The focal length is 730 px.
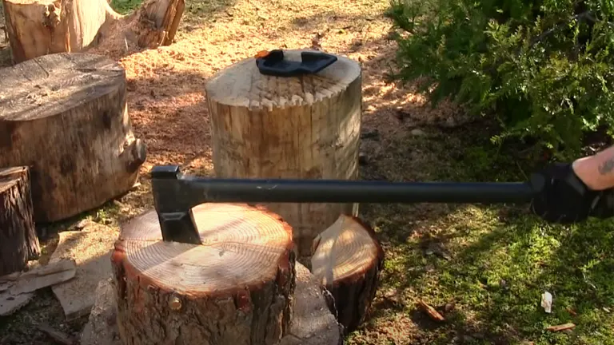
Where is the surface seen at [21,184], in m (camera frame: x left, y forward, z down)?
(1.44, 3.68, 0.06)

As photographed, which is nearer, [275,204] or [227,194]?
[227,194]

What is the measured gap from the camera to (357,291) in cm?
315

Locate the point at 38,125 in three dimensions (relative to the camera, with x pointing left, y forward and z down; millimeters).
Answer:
(1402, 3811, -244)

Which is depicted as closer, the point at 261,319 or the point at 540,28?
the point at 261,319

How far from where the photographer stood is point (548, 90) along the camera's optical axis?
12.2 feet

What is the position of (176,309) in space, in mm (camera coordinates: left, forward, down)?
(415, 2314, 435)

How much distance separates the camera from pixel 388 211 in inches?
164

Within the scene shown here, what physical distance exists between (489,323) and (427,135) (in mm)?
1725

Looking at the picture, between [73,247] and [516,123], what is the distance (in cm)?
252

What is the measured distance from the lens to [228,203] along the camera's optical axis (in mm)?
2521

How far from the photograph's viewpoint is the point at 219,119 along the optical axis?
3.41m

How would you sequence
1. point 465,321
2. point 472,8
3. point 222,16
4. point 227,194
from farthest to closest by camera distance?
point 222,16 > point 472,8 > point 465,321 > point 227,194

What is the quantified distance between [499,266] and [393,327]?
72cm

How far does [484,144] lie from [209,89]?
6.55 feet

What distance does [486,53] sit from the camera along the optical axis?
397 cm

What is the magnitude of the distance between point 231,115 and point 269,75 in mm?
281

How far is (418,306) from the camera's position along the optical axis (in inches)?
136

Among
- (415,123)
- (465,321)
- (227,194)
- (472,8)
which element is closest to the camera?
(227,194)

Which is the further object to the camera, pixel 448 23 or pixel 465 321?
pixel 448 23

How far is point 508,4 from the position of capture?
406cm

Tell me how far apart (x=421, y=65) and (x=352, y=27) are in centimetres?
233

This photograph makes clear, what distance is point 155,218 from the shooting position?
266cm
